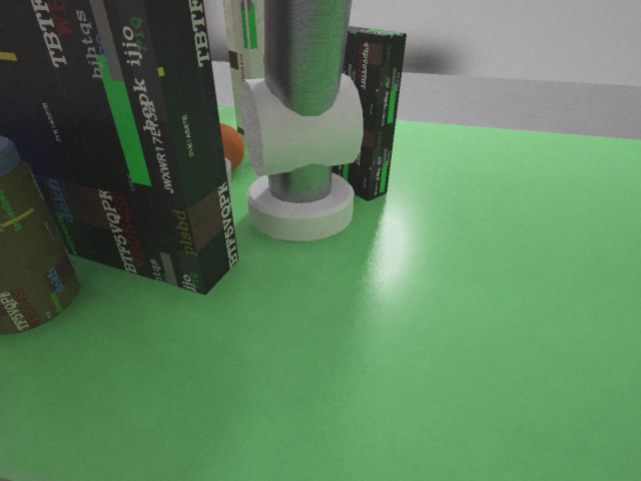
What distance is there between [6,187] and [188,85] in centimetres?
13.7

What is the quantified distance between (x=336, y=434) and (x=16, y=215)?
25.8 cm

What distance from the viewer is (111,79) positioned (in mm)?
248

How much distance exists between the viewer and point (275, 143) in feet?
1.130

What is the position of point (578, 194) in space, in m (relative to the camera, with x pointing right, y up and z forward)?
(0.339, 0.060, 0.503)

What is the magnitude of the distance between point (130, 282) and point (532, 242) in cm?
40.7

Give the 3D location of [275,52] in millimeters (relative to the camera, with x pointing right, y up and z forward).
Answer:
(-36, 154, 313)

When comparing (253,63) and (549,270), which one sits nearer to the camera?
(549,270)

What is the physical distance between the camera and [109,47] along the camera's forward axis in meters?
0.236

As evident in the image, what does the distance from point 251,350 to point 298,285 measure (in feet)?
0.265

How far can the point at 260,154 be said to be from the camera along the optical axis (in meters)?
0.357

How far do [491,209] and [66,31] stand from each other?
17.41 inches

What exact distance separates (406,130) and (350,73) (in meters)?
0.307

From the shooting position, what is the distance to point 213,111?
29.1 cm

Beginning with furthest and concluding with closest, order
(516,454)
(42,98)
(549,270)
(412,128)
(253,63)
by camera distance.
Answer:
1. (412,128)
2. (253,63)
3. (549,270)
4. (42,98)
5. (516,454)

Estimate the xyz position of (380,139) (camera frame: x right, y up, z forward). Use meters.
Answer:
(0.069, 0.116, 0.442)

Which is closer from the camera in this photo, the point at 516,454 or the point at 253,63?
the point at 516,454

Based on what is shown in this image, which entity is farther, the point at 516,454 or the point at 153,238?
the point at 153,238

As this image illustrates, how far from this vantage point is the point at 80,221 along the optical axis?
1.135 ft

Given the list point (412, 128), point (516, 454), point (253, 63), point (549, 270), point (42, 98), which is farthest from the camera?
point (412, 128)

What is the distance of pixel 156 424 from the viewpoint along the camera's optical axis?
0.239 m

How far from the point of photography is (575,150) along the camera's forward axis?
2.079 feet

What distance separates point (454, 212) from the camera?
0.460 meters
